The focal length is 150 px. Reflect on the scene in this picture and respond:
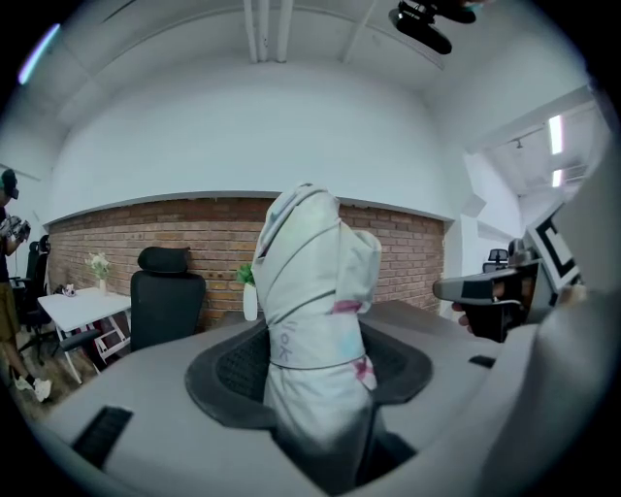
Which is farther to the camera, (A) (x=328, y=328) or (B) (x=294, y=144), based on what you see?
(B) (x=294, y=144)

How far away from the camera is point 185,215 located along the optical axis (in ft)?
2.48

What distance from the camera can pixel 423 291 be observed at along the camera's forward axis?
3.496 feet

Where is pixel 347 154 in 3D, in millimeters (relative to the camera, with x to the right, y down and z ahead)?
(241, -587, 812)

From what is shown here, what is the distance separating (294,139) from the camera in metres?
0.76

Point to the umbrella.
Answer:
(316, 312)

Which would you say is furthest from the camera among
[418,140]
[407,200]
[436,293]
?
[418,140]

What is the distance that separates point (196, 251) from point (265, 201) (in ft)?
1.73

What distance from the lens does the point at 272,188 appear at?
2.377 feet

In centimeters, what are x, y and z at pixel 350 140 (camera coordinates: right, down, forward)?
(27.4, -71.6, 82.2)

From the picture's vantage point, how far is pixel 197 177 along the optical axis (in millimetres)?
650

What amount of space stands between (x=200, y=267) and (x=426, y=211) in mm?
1609

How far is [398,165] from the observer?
2.910 ft

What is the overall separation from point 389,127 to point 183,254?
5.530 feet

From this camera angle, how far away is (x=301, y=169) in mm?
756

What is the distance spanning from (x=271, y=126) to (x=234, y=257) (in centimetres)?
83.3

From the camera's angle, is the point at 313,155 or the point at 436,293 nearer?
the point at 436,293

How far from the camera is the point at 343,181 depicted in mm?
798
